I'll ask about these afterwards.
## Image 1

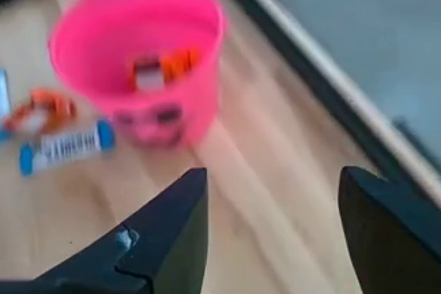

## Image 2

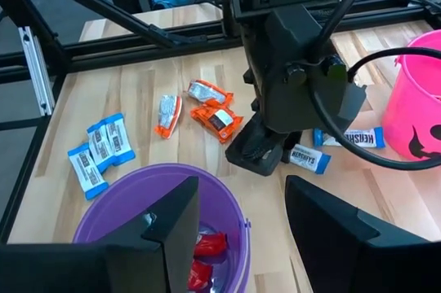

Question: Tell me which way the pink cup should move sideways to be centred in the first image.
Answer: right

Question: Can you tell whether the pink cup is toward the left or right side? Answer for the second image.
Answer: right

